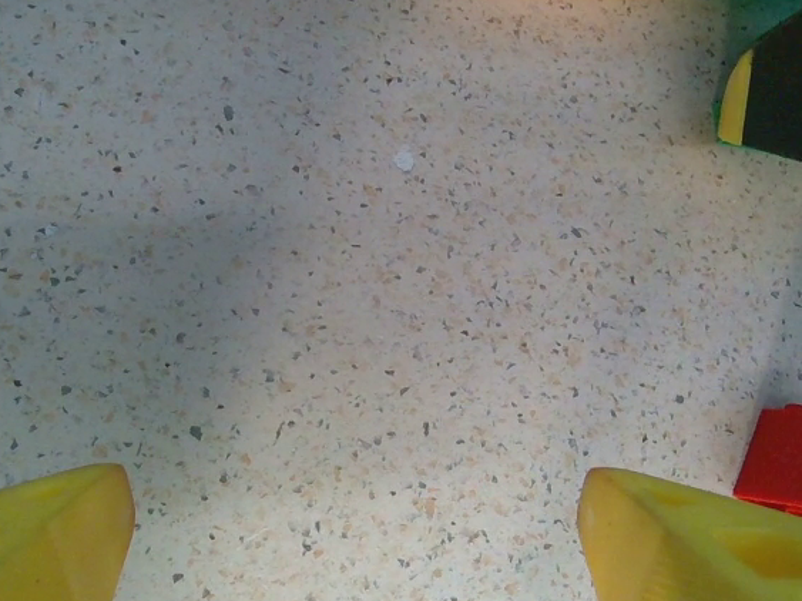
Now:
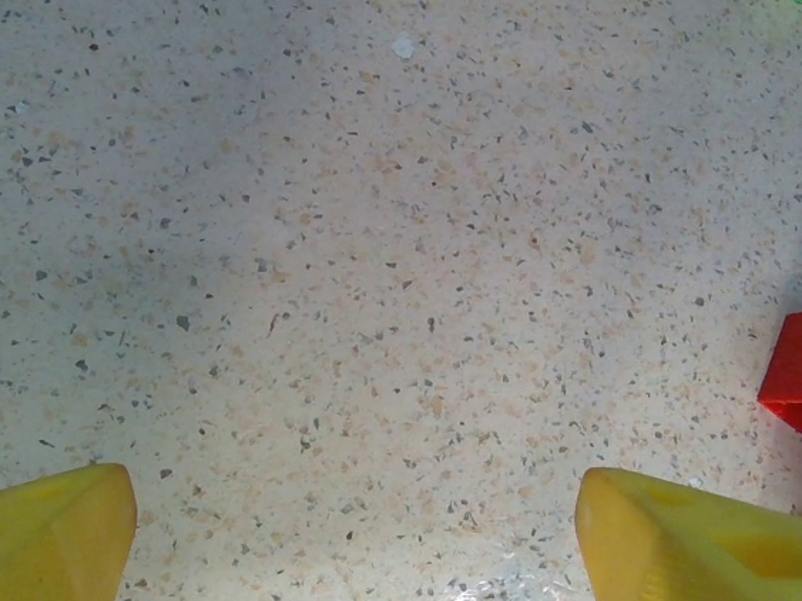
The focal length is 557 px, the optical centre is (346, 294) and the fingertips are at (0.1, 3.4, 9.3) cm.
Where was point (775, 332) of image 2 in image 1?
[750, 427]
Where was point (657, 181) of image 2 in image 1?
[641, 283]
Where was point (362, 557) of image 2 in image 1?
out of view
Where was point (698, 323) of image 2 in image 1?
[678, 421]
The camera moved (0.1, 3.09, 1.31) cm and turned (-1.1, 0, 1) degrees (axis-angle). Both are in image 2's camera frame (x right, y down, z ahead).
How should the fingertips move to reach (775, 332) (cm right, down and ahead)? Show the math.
Same point in image 1: (750, 427)
Lens distortion: small
Without the rotation = (750, 427) rotated by (1.1, 0, -1) degrees = (750, 409)
Shift in y = 409 - 332 = 77 px
Pixels from centre = 409 - 294 = 115 px
Depth = (focal length × move down - pixels from centre × move ahead) / shift = (557 × 3.09 - 115 × 1.31) / 77 = (1721.13 - 150.65) / 77 = 1570.48 / 77 = 20.4 cm
Right of the camera ≈ 16.0 cm
Down from the camera ≈ 1.4 cm
From the fingertips = (right, down, depth) - fingertips = (16.0, 1.4, 20.4) - (0.1, 3.4, 9.3) = (15.9, -2.0, 11.1) cm
Would closing now pinch that exact spot? no
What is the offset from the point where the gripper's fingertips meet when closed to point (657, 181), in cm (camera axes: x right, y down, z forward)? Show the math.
Same point in image 1: (641, 283)
Lens distortion: small
Without the rotation = (641, 283) rotated by (1.1, 0, -1) degrees = (641, 267)
Shift in y = 267 - 181 = 86 px
Pixels from centre = 267 - 294 = -27 px
Depth = (focal length × move down - pixels from centre × move ahead) / shift = (557 × 3.09 - (-27) × 1.31) / 86 = (1721.13 - (-35.37)) / 86 = 1756.5 / 86 = 20.4 cm
Right of the camera ≈ 11.5 cm
Down from the camera ≈ -4.2 cm
From the fingertips = (right, down, depth) - fingertips = (11.5, -4.2, 20.4) - (0.1, 3.4, 9.3) = (11.4, -7.6, 11.1) cm
Would closing now pinch that exact spot? no
